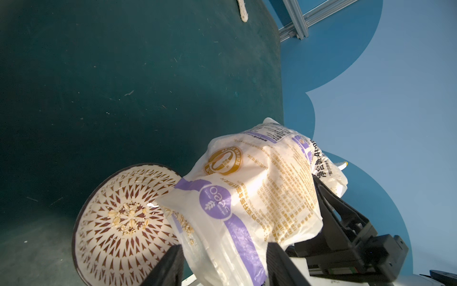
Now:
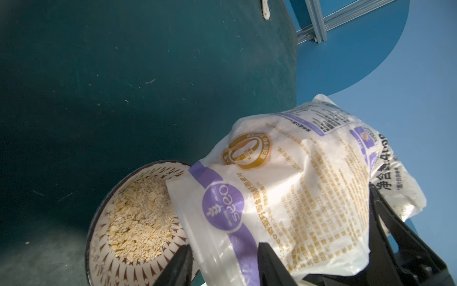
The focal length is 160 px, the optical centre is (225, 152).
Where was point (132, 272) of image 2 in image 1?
[118, 262]
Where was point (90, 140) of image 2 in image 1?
[75, 150]
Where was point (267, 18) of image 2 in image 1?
[245, 20]
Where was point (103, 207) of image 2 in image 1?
[86, 206]
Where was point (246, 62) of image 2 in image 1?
[225, 65]
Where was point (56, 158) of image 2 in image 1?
[46, 168]
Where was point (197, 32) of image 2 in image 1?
[173, 42]
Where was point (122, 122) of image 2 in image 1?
[104, 132]
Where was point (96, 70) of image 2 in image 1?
[77, 88]
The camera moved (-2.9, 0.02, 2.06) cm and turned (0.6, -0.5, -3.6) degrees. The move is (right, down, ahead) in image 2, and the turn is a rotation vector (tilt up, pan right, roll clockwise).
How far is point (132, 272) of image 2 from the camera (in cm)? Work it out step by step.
In image 1: (118, 262)
Lens distortion: small, but non-square pixels can throw off triangulation
Estimated depth: about 13.5 cm
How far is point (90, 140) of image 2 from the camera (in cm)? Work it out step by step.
In image 1: (75, 150)
Lens distortion: small
Corrected for the turn = (75, 150) rotated by (-0.6, 0.5, 3.6) degrees = (78, 142)
Disparity in x = 78 - 90 = -12 px
Pixels from centre = 78 - 225 = -147 px
Depth = (focal length * move right - pixels from centre * move ahead) / disparity = (160 * (-2.9) - (-147) * 2.06) / (-12) = (-464 - (-302.82)) / (-12) = -161.18 / (-12) = 13.4 cm
